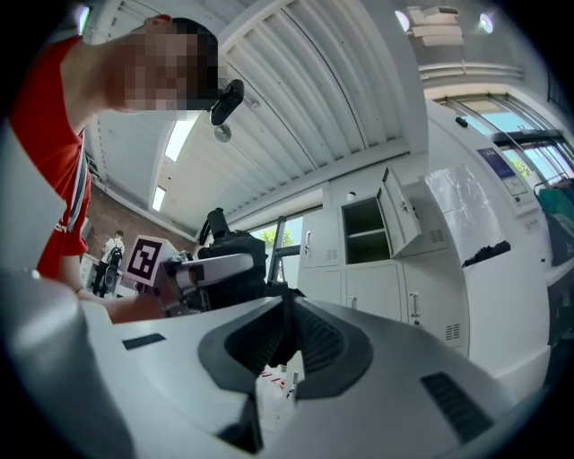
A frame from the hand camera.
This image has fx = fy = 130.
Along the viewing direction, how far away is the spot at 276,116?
About 127.8 centimeters.
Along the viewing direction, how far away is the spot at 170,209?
About 316.8 centimeters.
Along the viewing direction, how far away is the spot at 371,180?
About 138.5 centimeters.
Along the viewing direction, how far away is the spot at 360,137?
About 138.8 centimeters.
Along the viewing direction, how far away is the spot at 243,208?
About 279.1 centimeters.
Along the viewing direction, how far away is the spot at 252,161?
About 186.3 centimeters.
